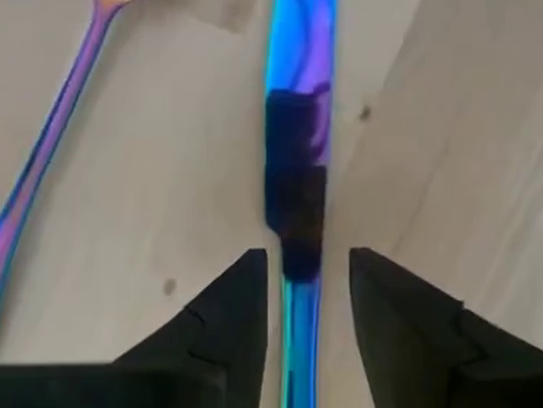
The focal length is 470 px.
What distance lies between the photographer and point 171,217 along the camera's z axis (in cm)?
15.8

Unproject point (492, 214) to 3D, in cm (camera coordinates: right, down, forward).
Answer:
(7.7, 0.4, 16.3)

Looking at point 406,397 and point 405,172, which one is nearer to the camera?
point 406,397

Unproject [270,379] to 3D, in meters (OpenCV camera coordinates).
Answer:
(-0.001, 0.062, 0.168)

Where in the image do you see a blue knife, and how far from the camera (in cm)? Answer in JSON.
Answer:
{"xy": [299, 102], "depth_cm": 15.3}

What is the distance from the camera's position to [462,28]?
0.503ft

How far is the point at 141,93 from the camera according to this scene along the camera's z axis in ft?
0.498

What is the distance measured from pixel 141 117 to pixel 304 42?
0.058 meters

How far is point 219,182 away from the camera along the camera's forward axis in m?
0.157

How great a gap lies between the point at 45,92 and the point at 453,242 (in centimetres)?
14.5

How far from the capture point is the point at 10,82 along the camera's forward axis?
149 mm

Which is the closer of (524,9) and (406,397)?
(406,397)

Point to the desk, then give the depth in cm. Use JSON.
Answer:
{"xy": [500, 190], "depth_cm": 16.2}

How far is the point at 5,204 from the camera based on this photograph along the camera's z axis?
155mm

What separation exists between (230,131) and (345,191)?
0.142 feet

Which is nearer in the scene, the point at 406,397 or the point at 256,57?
the point at 406,397

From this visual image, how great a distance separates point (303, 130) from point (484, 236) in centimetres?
7.3

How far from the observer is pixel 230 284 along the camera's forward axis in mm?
85

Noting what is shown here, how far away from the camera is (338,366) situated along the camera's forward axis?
6.61 inches
